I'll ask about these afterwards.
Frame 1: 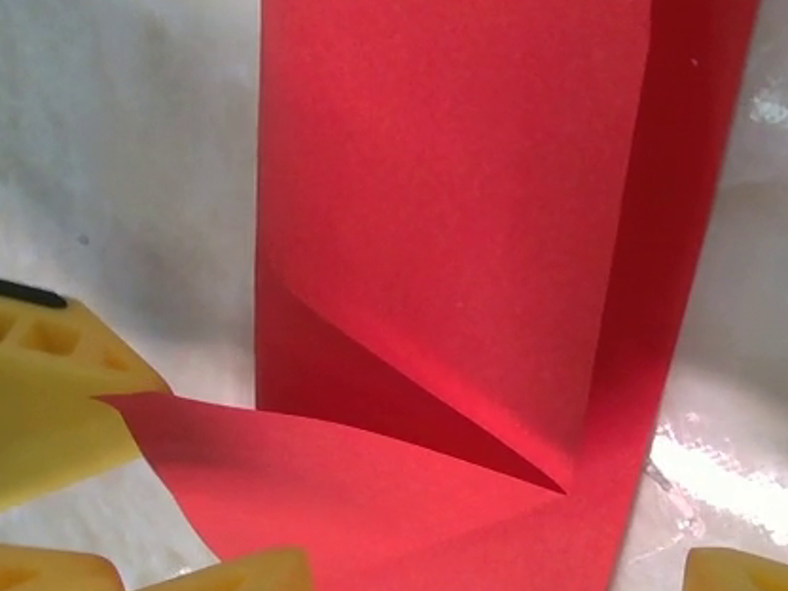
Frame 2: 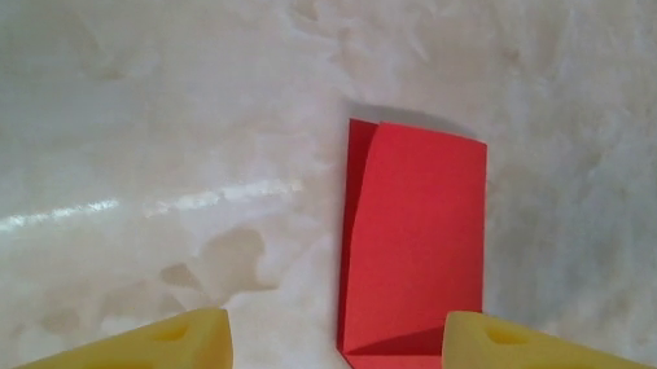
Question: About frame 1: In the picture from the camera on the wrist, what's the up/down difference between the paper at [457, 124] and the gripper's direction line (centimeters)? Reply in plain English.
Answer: A correction of 4.5 centimeters up.

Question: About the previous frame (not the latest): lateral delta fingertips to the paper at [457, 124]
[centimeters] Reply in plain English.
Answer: Best guess: 0.7 centimeters to the left.

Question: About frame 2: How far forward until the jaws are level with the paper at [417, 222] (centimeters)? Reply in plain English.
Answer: About 13.4 centimeters.

